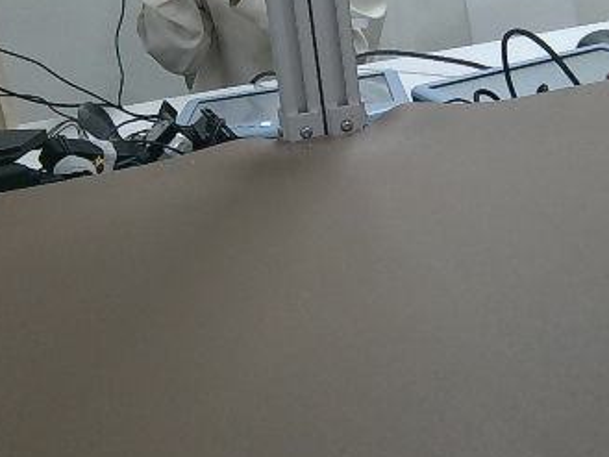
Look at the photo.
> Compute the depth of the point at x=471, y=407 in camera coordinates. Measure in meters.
0.339 m
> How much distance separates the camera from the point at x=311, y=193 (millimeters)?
580 mm
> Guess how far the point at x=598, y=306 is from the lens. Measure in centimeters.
39.4 cm
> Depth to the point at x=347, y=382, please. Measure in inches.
14.5 in
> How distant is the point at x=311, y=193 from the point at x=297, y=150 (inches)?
3.7 in
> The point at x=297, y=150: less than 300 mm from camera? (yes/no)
No
